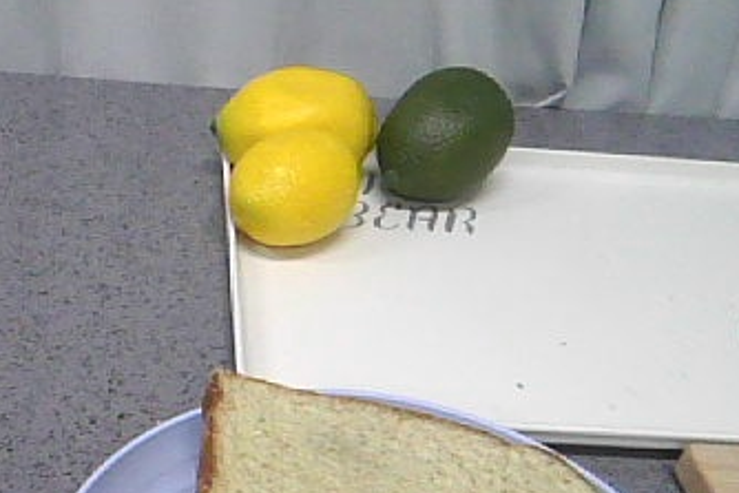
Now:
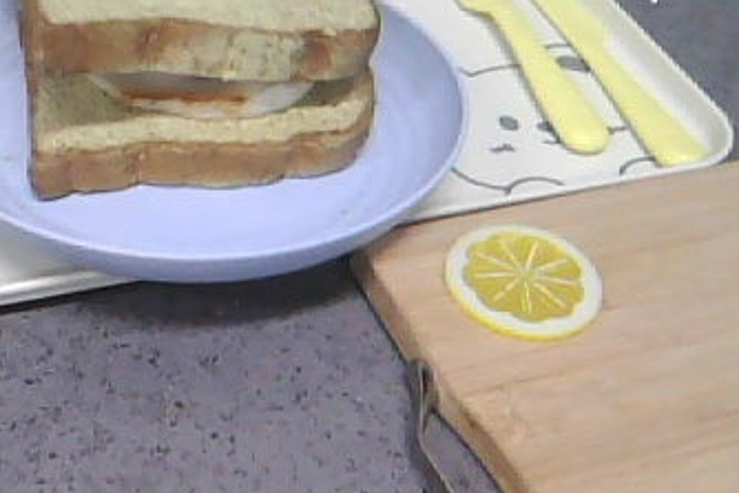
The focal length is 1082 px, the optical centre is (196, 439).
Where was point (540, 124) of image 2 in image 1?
out of view
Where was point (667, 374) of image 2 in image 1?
out of view
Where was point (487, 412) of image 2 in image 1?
out of view
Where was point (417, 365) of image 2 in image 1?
out of view
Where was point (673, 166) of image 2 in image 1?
out of view
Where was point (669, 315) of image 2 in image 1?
out of view
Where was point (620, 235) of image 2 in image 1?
out of view
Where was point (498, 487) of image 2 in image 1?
out of view
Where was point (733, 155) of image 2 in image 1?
out of view
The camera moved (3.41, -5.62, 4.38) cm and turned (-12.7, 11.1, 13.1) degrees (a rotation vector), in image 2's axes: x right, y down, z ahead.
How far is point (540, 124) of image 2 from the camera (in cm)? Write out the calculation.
Same point in image 1: out of view, so can't triangulate
Depth by eye ≈ 49.0 cm
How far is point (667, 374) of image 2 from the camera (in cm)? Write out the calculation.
Same point in image 1: out of view, so can't triangulate
Depth by eye ≈ 38.8 cm
